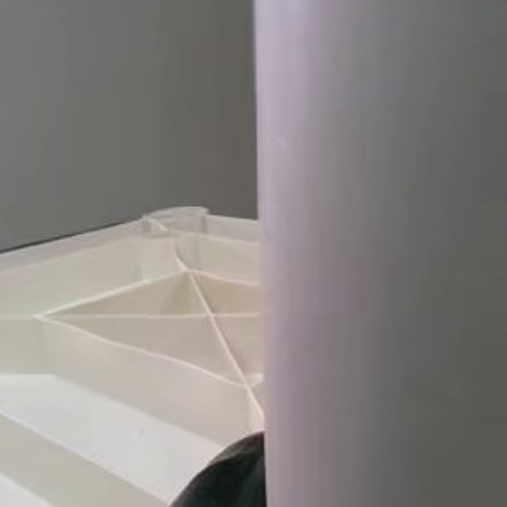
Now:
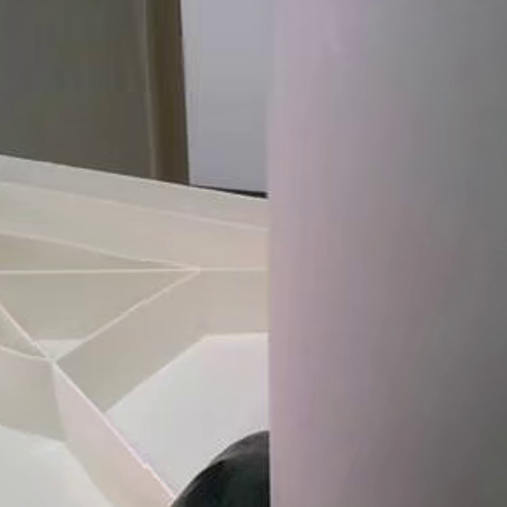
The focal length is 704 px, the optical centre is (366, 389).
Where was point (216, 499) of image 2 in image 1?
on the gripper
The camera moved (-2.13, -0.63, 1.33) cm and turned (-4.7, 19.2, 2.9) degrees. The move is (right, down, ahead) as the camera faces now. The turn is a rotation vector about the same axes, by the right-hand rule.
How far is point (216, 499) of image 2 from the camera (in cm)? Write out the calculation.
Match in image 1: it moves with the camera, so can't triangulate
Depth ≈ 6.7 cm
